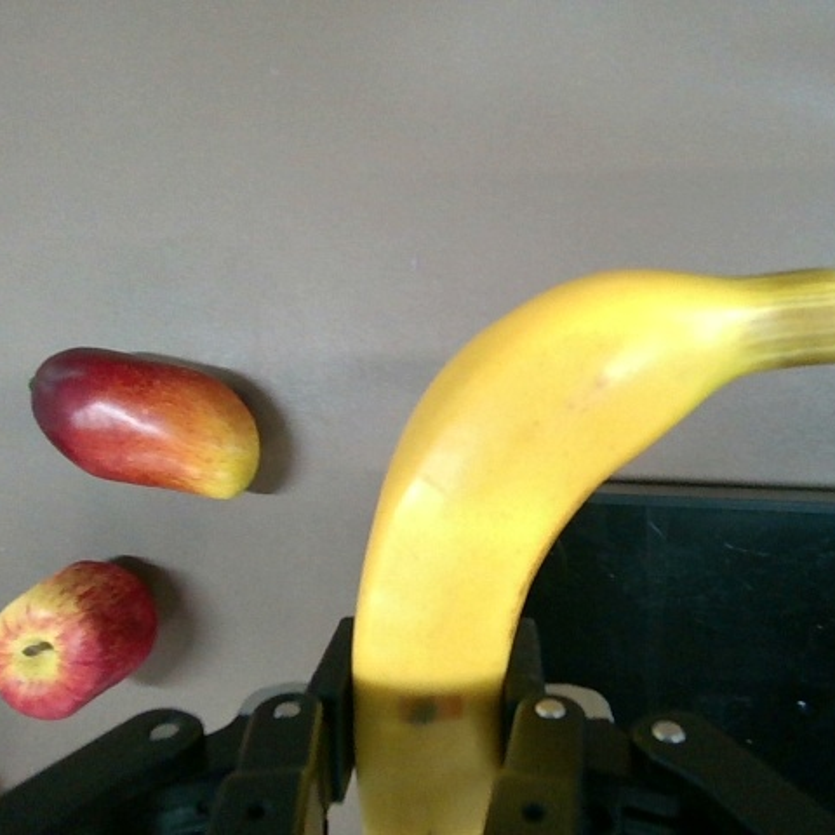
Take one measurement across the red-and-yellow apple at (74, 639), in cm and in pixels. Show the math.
Physical size ≈ 6.2 cm
Opposite edges: (36, 584), (107, 687)
Apparent size = sqrt((107 - 36)^2 + (687 - 584)^2) = 125 px
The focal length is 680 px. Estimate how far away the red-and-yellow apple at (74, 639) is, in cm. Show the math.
Depth = focal length * physical size / apparent size = 680 * 6.2 / 125 = 33.7 cm
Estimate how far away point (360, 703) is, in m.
0.131
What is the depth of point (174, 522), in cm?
37.8
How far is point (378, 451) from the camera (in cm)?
36.0
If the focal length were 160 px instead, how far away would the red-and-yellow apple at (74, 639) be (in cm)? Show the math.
Depth = focal length * physical size / apparent size = 160 * 6.2 / 125 = 7.9 cm
